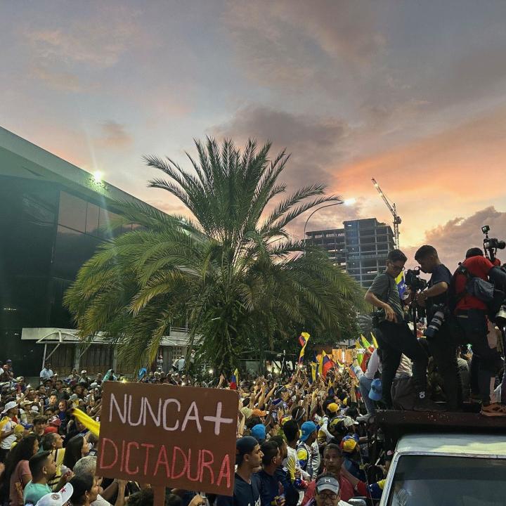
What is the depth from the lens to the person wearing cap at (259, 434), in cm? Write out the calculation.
Opposite edges: (261, 423), (261, 443)
Physical size parallel to the image plane ≈ 22.2 cm
Size in pixels = 443 - 423 = 20 px
Focal length ≈ 480 px
Distance = focal length · physical size / size in pixels = 480 · 22.2 / 20 = 532.8 cm
